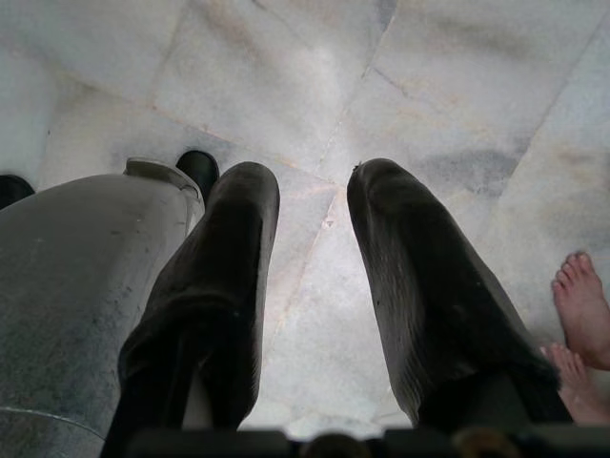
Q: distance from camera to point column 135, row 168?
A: around 310 millimeters
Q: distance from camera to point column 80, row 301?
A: around 109 millimeters
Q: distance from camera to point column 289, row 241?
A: around 649 millimeters
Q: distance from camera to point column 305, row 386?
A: around 693 millimeters
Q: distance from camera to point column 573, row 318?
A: around 739 millimeters
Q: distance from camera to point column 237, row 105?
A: around 587 millimeters
